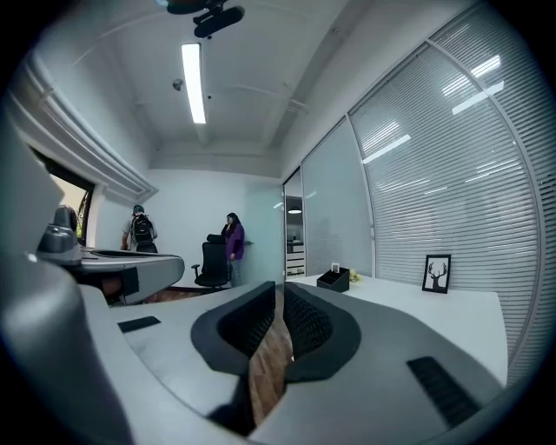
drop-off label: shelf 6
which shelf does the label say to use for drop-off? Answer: the label says to use shelf 6.
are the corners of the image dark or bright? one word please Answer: dark
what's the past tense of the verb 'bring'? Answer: it's 'brought'
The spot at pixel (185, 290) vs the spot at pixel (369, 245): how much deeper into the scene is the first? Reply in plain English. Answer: About 1.17 m further away.
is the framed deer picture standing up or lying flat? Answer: standing up
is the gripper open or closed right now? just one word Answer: open
